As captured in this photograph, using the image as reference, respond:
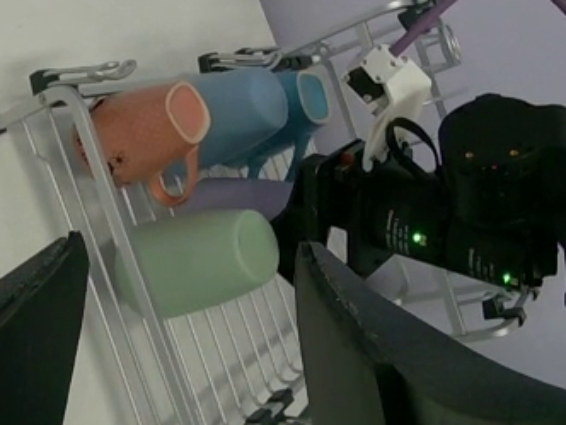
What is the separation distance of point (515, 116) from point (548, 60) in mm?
462

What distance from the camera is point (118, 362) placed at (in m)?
0.532

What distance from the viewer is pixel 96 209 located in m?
0.551

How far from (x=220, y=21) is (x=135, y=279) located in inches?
17.01

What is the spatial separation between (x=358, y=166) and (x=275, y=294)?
0.325 m

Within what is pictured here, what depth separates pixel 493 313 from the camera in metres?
0.619

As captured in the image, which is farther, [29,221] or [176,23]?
[176,23]

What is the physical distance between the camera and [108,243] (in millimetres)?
554

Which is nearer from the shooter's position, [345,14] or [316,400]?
[316,400]

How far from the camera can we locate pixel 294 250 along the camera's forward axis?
48.7cm

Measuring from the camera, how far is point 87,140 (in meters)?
0.436

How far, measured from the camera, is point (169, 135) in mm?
454

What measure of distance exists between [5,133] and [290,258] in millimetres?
236

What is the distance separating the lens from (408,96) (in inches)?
17.25

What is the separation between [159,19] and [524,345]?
0.629m

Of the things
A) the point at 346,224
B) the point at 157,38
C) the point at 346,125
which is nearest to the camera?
the point at 346,224

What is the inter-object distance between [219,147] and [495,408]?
48.5 centimetres

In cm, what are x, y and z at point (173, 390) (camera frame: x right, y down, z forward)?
(-7.6, 12.2, 46.2)

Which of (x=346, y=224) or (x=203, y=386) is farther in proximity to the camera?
(x=203, y=386)

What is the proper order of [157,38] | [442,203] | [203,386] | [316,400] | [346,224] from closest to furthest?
[316,400]
[442,203]
[346,224]
[203,386]
[157,38]

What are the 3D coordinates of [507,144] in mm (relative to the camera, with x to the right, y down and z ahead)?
(120, -37, 372)

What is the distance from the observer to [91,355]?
51.4 centimetres

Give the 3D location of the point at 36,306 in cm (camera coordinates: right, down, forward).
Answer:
(-4.0, 1.5, 10.7)
